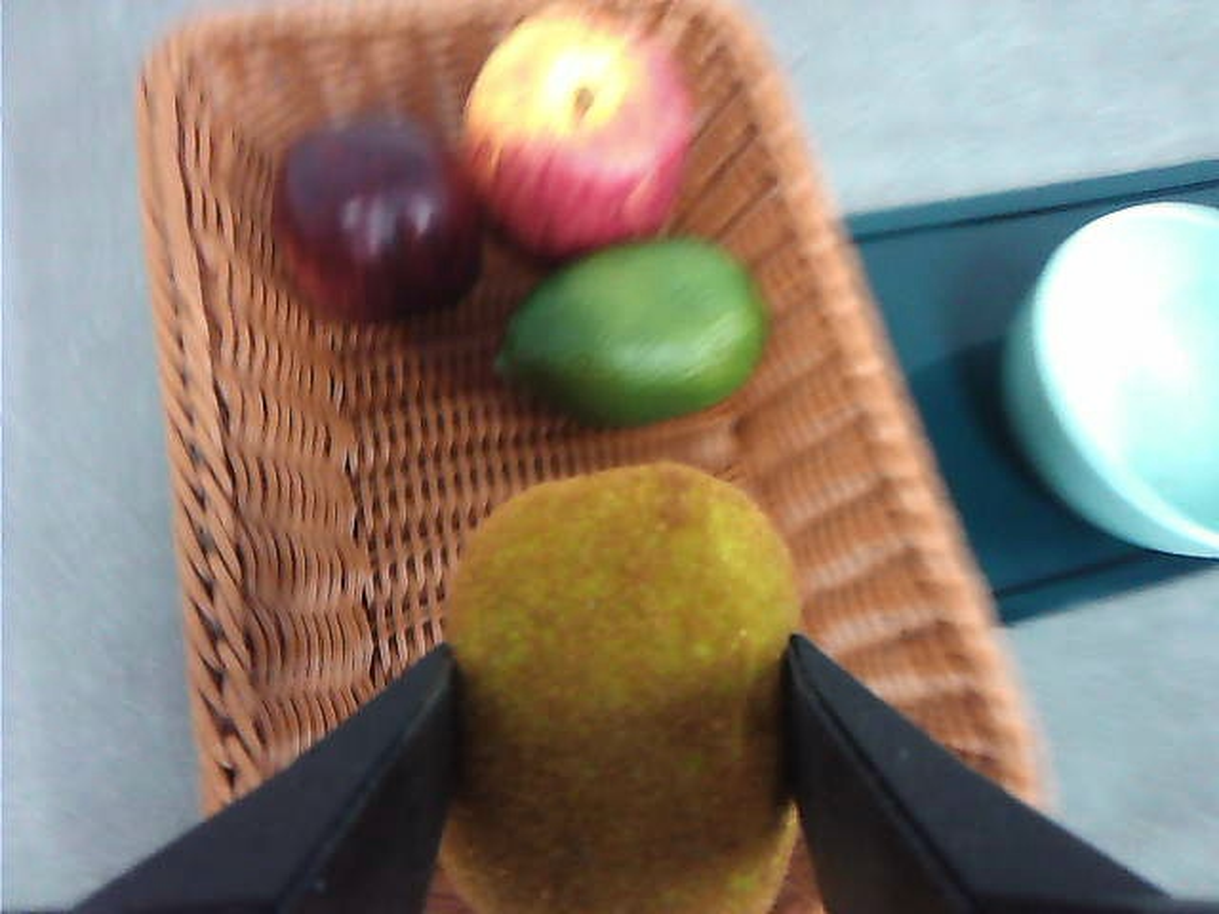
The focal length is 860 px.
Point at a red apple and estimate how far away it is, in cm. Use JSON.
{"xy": [578, 128], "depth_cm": 24.9}
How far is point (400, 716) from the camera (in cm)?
9.8
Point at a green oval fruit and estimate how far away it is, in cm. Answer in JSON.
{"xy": [637, 328], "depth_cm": 25.0}
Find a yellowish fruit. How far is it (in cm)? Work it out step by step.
Pixel: (625, 686)
Edge pixels: (463, 687), (777, 690)
Apparent span = √((777 - 463)² + (690 - 687)²) = 314 px
True span ≈ 3.9 cm
Depth = focal length × true span / apparent span = 860 × 3.9 / 314 = 10.7 cm
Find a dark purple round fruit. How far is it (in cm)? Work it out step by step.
Pixel: (378, 212)
Edge pixels: (357, 121), (396, 317)
Apparent span = √((396 - 357)² + (317 - 121)²) = 200 px
True span ≈ 5.7 cm
Depth = focal length × true span / apparent span = 860 × 5.7 / 200 = 24.5 cm
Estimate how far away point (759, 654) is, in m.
0.11
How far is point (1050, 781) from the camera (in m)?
0.28
